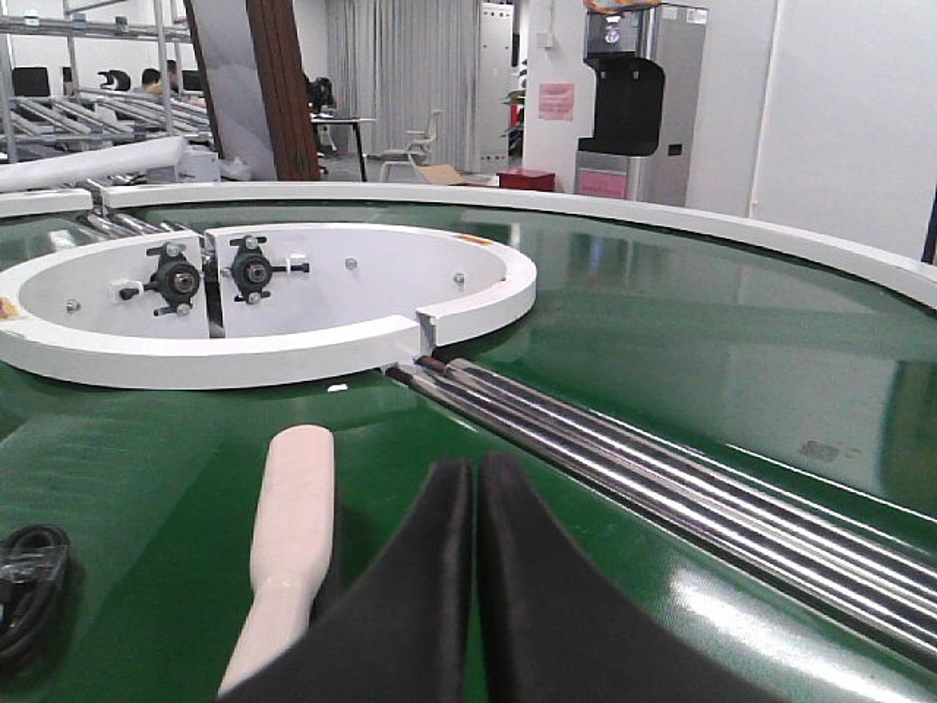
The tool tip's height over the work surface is 7 in.
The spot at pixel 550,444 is 0 in above the work surface.
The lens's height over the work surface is 10 in.
